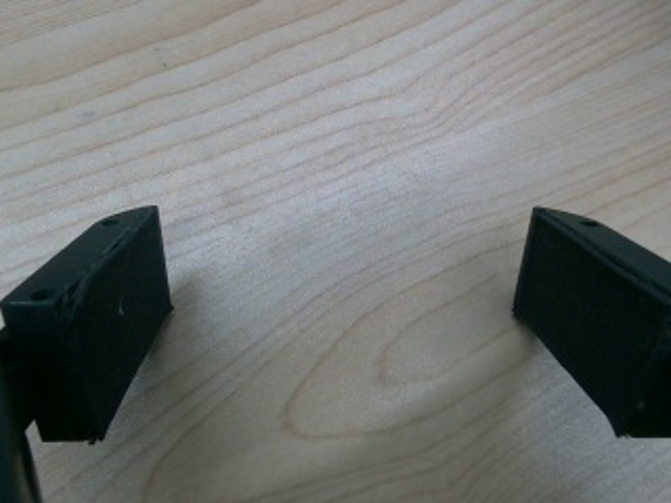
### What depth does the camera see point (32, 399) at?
0.064 meters

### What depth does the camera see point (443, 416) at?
0.103 meters

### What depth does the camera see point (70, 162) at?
0.118 meters

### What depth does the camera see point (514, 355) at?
0.109 meters

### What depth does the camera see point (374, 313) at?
0.111 meters

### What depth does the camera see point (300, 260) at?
0.114 meters

